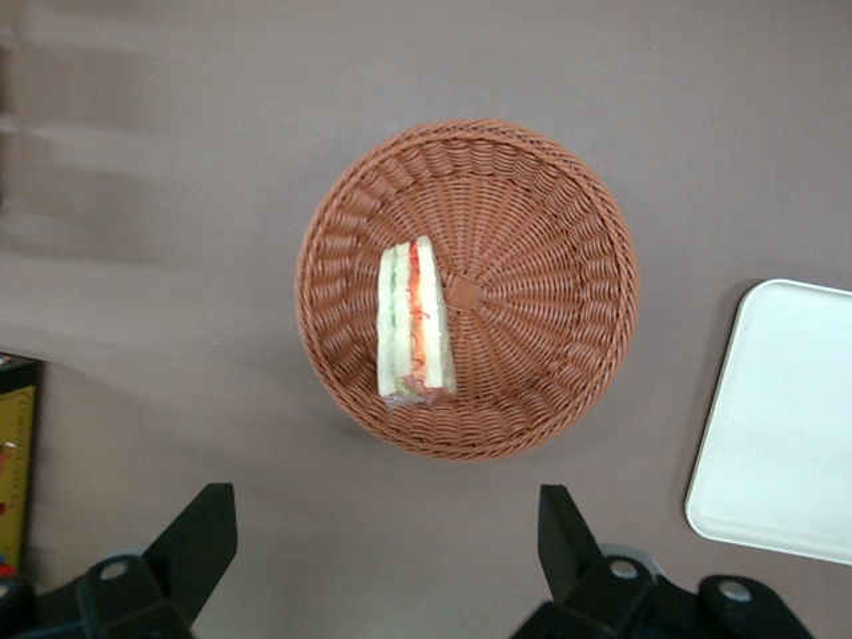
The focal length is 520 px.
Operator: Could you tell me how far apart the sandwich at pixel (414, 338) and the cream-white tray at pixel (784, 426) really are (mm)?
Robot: 388 millimetres.
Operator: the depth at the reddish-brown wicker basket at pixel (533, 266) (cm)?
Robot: 47.3 centimetres.
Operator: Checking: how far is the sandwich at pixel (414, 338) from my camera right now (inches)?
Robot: 15.6 inches.
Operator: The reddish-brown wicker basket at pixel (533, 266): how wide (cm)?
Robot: 29.1 centimetres.
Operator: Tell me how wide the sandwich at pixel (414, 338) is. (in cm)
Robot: 5.7 centimetres.
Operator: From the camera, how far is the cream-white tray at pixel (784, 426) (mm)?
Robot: 506 millimetres.
